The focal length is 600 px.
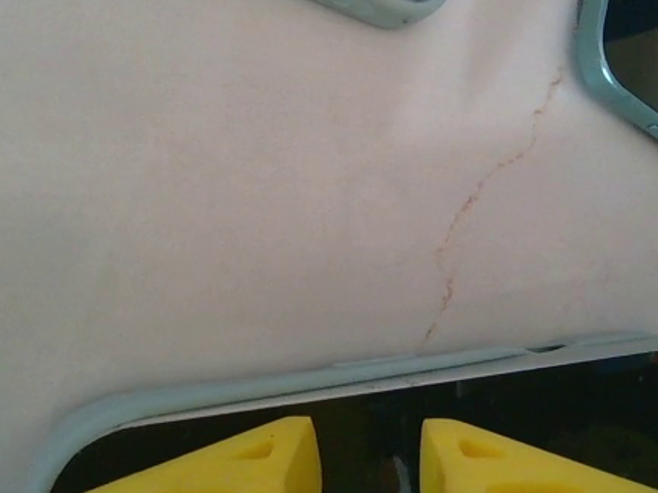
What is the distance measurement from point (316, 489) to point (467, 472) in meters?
0.033

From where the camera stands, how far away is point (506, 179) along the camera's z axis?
0.449 ft

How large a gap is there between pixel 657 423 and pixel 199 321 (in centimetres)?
11.1

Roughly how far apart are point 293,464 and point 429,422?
2.1 cm

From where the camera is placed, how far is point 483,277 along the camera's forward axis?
0.132 metres

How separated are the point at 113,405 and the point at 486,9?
0.114m

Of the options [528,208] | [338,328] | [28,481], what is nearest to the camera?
[28,481]

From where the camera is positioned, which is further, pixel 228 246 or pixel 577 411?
pixel 577 411

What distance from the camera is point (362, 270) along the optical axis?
0.386 ft

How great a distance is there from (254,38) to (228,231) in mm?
36

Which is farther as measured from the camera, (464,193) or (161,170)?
(464,193)

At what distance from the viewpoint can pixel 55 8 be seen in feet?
0.306

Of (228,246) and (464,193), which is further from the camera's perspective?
(464,193)

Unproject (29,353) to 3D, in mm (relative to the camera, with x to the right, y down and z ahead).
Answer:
(-44, 16, 89)

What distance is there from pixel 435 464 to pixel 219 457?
29mm

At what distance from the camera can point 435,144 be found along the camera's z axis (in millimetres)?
128

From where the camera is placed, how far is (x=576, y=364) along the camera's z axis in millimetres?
127

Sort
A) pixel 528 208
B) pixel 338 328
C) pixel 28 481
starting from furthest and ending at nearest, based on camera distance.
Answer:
pixel 528 208 → pixel 338 328 → pixel 28 481

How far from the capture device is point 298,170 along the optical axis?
0.367ft

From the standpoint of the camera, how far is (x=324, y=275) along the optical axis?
0.114 metres

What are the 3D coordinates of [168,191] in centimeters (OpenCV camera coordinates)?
(-2.7, -0.9, 10.1)

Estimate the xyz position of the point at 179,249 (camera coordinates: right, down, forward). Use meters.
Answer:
(-0.025, 0.000, 0.101)

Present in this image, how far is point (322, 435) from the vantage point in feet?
0.340
